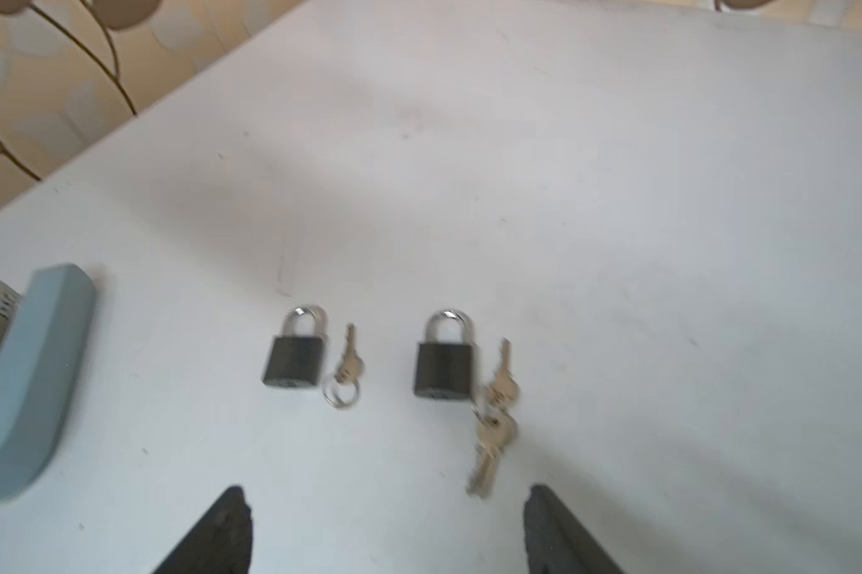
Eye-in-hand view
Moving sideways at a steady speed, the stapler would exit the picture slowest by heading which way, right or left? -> Right.
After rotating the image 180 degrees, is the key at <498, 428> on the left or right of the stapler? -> Left.
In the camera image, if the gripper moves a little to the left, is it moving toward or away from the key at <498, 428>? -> Away from.
